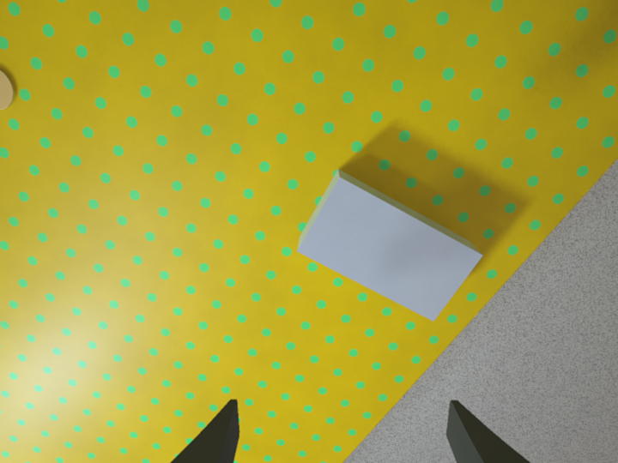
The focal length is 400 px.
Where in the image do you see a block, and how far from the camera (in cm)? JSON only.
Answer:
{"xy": [387, 246], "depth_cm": 21.7}

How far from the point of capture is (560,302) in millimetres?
969

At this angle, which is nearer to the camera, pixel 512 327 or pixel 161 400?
pixel 161 400

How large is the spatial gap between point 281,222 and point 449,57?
128 mm

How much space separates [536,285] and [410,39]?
36.65 inches

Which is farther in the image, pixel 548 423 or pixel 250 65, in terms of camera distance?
pixel 548 423

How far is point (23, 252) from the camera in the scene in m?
0.253

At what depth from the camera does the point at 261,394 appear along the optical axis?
0.282 metres

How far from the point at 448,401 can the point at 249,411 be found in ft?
3.134

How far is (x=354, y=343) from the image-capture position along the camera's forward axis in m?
0.266

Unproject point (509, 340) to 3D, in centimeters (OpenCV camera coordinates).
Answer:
(51.0, 27.9, 100.9)

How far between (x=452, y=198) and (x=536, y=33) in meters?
0.093

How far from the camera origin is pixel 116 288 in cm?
25.9

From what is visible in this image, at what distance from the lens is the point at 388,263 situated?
22.0cm

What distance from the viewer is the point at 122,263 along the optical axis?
25.3 centimetres

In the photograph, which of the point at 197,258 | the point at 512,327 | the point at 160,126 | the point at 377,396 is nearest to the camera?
the point at 160,126

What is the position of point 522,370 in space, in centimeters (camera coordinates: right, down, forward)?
(55.8, 36.5, 103.7)

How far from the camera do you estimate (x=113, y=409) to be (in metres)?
0.292
